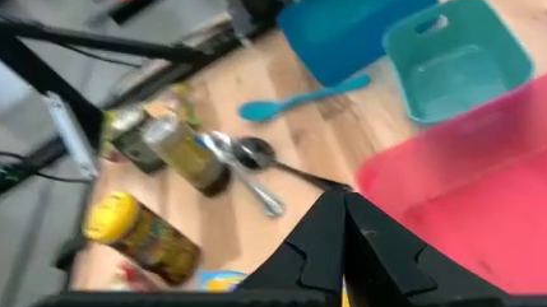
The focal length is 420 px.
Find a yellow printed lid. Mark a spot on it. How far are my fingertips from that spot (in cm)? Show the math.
Where the fingertips would meet: at (345, 211), depth: about 10.9 cm
Yellow printed lid: at (110, 219), depth: about 35.8 cm
Ahead = object depth - fingertip depth = 35.8 - 10.9 = 24.9 cm
Right of the fingertips: about -17.9 cm
Down from the fingertips: about 5.0 cm
Straight-line distance = sqrt(ahead^2 + right^2 + down^2) = sqrt(24.9^2 + (-17.9)^2 + 5.0^2) = 31.1 cm
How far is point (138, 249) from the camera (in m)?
0.376
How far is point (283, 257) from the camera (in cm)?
7.0
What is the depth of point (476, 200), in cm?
33.3
